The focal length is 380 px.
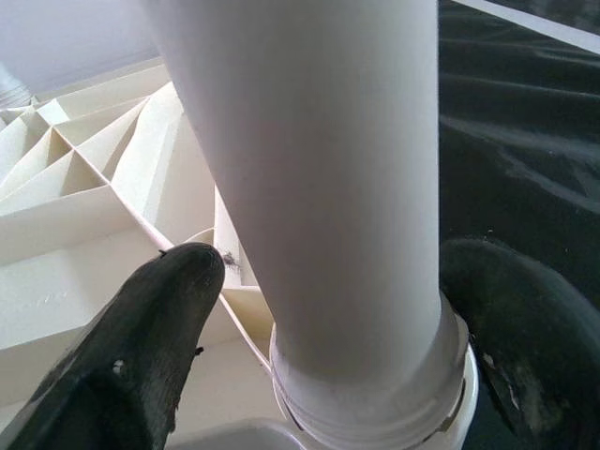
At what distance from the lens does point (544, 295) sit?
0.064 meters

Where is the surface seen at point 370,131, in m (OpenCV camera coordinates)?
(0.009, -0.012, 0.051)

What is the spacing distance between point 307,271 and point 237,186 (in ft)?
0.058

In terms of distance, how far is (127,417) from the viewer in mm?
60

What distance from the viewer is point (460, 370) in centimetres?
7.4

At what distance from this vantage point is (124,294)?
0.073 metres

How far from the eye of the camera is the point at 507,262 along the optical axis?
0.073 meters

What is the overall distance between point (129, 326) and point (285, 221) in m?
0.033

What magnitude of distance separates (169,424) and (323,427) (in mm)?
31

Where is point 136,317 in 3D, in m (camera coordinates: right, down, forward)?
(-0.029, 0.017, 0.066)

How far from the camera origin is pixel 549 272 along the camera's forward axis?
6.8 cm

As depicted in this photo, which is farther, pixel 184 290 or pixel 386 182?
pixel 184 290

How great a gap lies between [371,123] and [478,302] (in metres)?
0.048

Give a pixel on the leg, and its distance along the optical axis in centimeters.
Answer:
[328,187], 5.3 centimeters

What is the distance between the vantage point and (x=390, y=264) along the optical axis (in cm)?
6.1

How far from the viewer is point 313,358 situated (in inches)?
2.89
